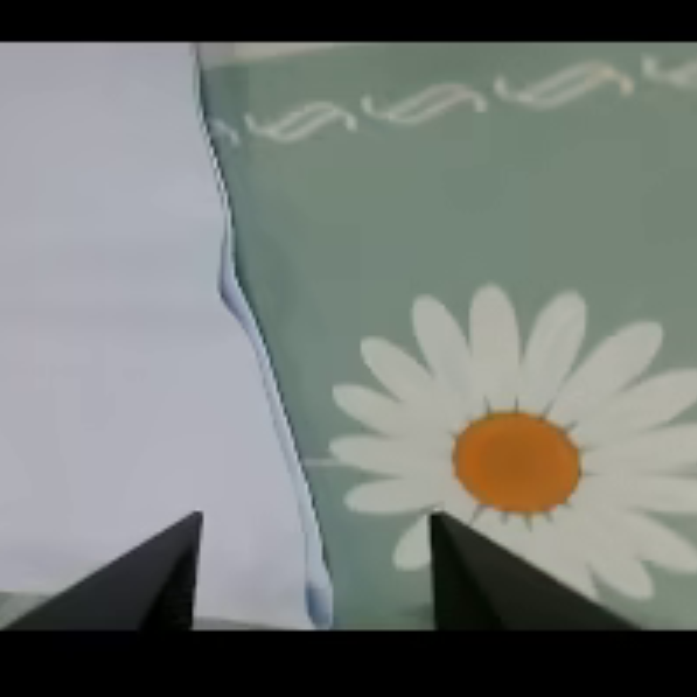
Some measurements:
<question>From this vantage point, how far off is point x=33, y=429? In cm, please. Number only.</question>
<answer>31.1</answer>
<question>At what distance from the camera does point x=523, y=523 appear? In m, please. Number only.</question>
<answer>0.265</answer>
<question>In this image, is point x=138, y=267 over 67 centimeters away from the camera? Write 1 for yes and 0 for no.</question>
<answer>0</answer>
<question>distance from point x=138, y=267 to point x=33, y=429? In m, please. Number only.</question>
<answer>0.091</answer>
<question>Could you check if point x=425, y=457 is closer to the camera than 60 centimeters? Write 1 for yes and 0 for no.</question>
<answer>1</answer>
